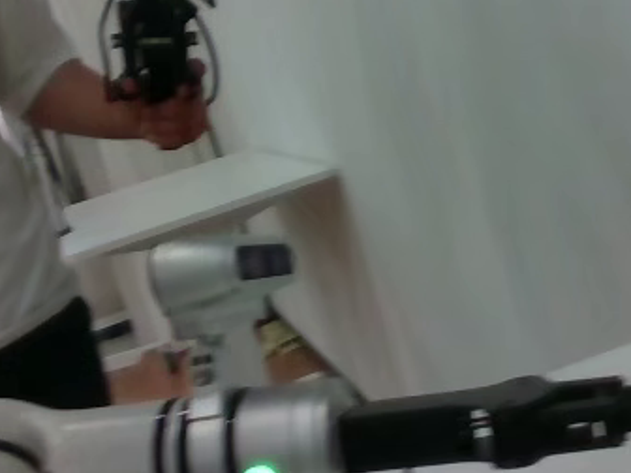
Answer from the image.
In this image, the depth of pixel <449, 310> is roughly 1.7 meters.
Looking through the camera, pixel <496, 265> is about 1.5 meters away.
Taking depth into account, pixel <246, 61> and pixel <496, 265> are 1.2 meters apart.
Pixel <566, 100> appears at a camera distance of 1.1 meters.
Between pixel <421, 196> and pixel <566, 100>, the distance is 0.6 meters.
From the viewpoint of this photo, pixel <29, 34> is 1.3 meters away.
